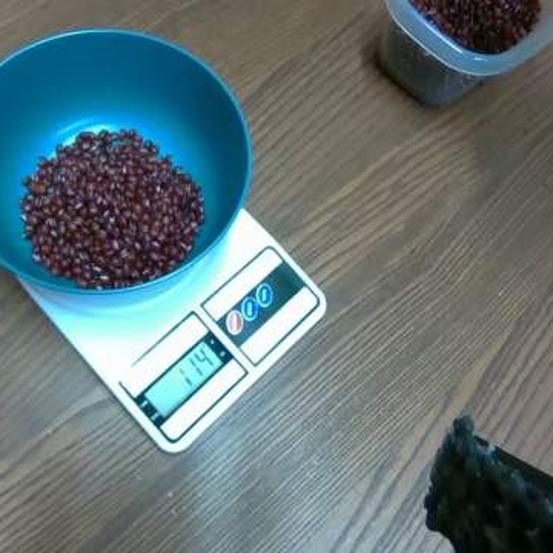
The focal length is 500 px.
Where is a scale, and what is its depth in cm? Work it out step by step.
Position in the image: (178, 340)
Edge pixels: (96, 370), (259, 226)
Size in pixels = √((259 - 96)² + (370 - 226)²) = 217 px
True size ≈ 15.0 cm
Distance from the camera = focal length × true size / size in pixels = 500 × 15.0 / 217 = 34.6 cm
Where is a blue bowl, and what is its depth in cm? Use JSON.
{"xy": [97, 79], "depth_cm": 32.7}
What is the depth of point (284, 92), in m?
0.425
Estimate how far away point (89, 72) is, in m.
0.323
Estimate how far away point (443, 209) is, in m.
0.401
